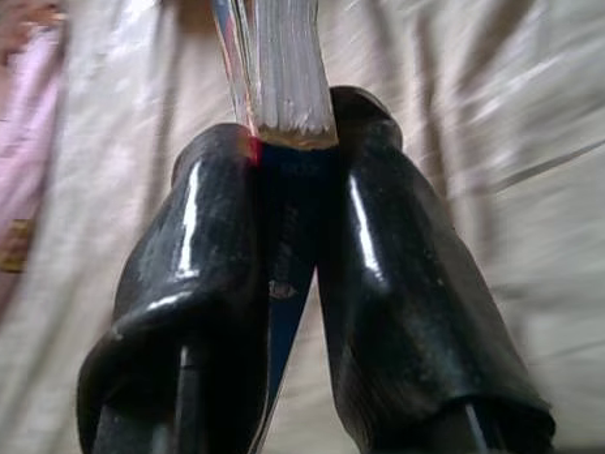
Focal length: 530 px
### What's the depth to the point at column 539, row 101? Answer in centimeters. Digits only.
29.3

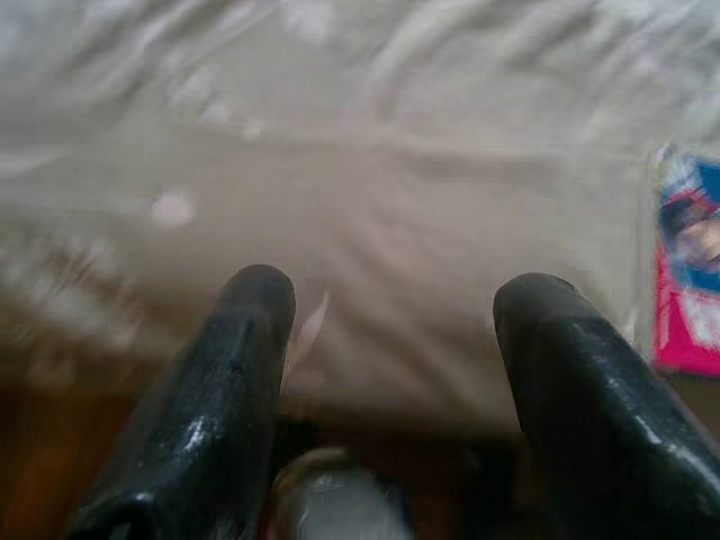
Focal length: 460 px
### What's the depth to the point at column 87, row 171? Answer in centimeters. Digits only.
24.8

